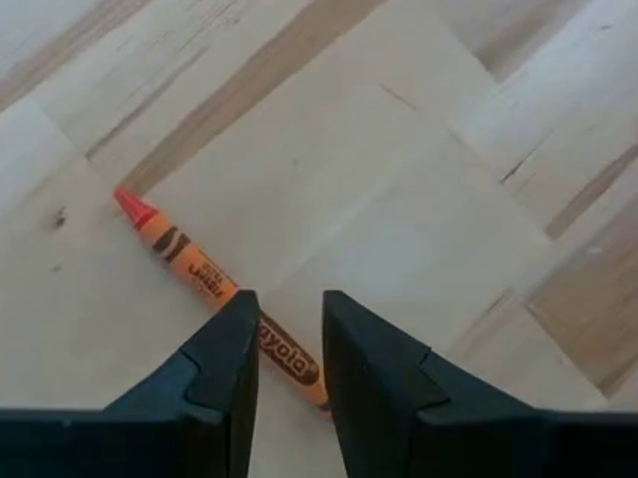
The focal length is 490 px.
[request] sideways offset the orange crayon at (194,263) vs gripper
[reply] About 2.5 cm left.
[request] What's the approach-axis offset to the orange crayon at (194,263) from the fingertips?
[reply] 2.5 cm forward.
